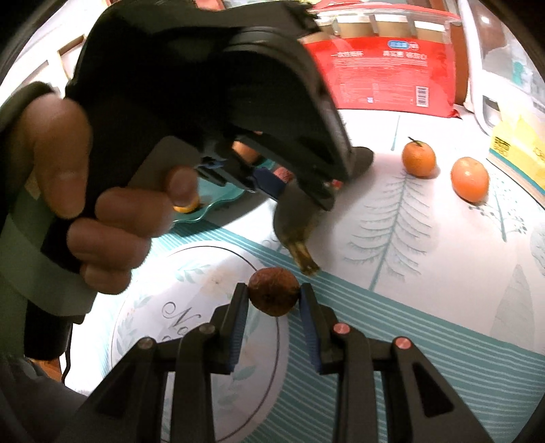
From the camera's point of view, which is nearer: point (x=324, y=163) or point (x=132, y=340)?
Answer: point (x=324, y=163)
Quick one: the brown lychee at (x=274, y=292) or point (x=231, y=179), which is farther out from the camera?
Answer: point (x=231, y=179)
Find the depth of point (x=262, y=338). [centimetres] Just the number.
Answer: 12.5
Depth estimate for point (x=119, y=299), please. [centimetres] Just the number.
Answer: 19.3
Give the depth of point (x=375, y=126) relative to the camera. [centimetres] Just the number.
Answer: 25.7
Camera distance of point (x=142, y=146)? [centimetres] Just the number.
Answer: 5.3
